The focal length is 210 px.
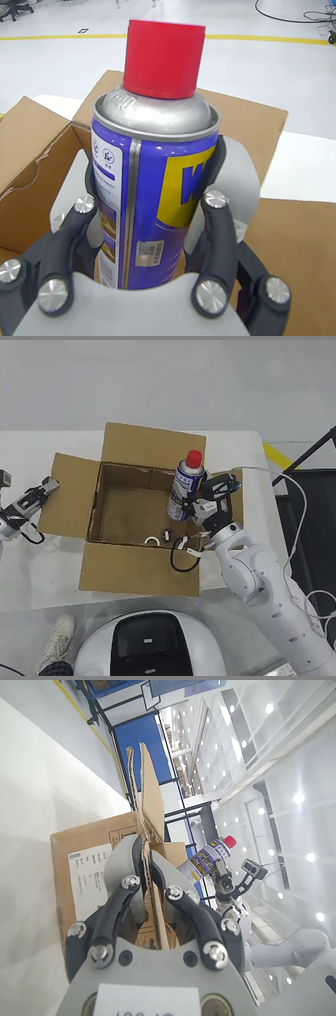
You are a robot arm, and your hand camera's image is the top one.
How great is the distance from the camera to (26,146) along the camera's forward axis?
30.5 centimetres

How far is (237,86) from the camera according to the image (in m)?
1.568

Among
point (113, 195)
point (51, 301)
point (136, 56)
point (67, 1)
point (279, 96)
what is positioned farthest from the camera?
point (67, 1)

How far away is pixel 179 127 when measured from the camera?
0.278 ft

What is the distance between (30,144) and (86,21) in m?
3.035

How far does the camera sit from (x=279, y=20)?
6.818 feet

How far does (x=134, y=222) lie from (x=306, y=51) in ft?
7.474

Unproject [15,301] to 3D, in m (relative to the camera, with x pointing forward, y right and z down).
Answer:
(0.061, -0.048, 0.043)

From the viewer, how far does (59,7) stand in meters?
2.895

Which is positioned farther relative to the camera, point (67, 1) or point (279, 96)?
point (67, 1)

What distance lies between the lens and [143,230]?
0.103 meters

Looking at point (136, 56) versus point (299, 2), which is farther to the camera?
point (299, 2)

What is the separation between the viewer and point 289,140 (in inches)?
19.72

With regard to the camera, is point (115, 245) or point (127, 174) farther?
point (115, 245)

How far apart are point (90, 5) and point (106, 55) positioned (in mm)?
1684

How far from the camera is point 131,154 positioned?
0.275 ft

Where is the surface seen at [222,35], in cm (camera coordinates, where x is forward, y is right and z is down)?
(200.2, 54.4, -131.3)

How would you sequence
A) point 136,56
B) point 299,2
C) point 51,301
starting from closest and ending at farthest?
point 51,301 < point 136,56 < point 299,2

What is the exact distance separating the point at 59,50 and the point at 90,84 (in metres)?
0.883

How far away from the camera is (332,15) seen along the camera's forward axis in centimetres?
202.6

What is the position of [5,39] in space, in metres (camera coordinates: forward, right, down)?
(2.368, -2.234, -1.766)

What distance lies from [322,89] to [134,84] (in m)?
1.861

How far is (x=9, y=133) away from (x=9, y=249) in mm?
189
